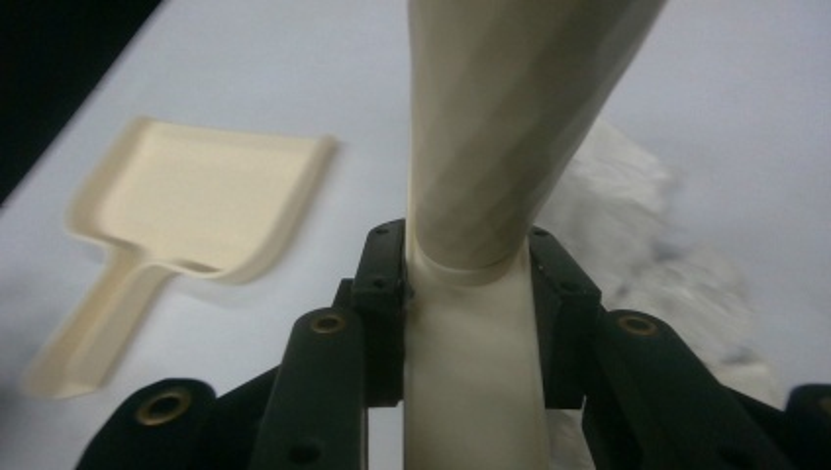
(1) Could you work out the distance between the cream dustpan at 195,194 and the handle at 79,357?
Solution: Looks like 4.3 in.
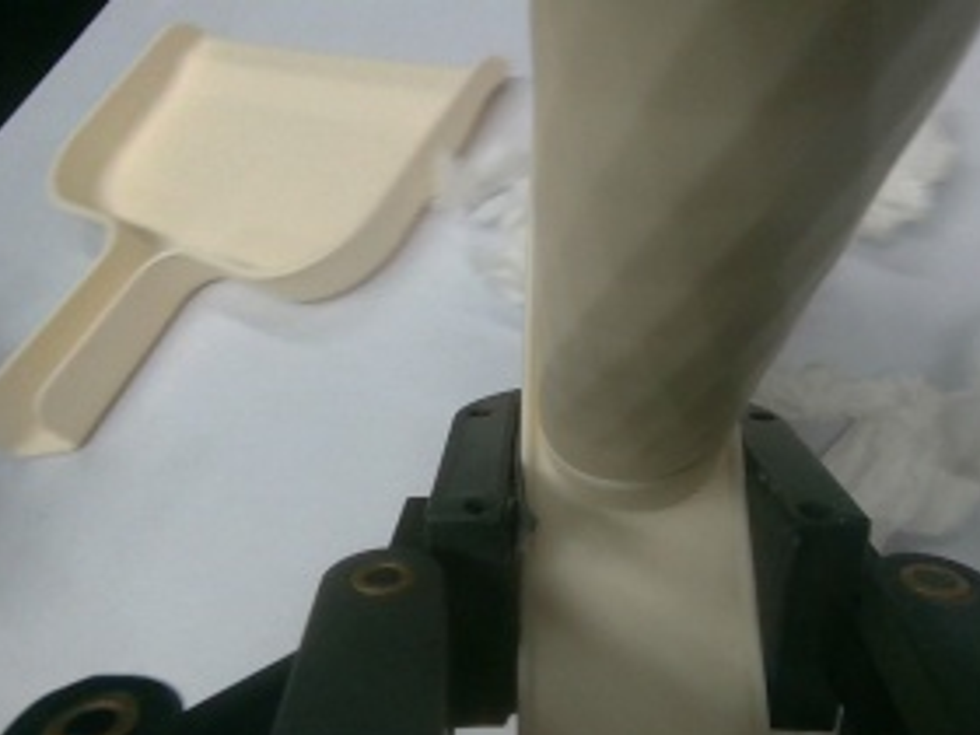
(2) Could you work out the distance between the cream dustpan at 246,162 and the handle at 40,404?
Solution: Looks like 4.4 in.
